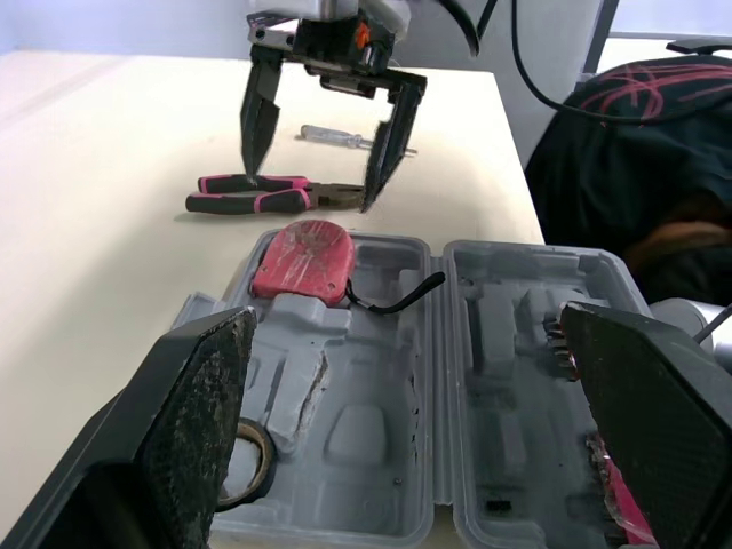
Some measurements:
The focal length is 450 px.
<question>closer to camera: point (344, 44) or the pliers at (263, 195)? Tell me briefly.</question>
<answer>The nearer one is point (344, 44).</answer>
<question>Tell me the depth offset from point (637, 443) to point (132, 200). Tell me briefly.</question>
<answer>29.7 cm, approximately.</answer>
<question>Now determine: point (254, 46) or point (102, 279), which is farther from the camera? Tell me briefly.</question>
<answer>Farther: point (102, 279)</answer>
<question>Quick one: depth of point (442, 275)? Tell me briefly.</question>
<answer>About 27.0 cm from the camera.</answer>
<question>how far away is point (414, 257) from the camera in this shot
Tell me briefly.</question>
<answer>About 30.0 cm from the camera.</answer>
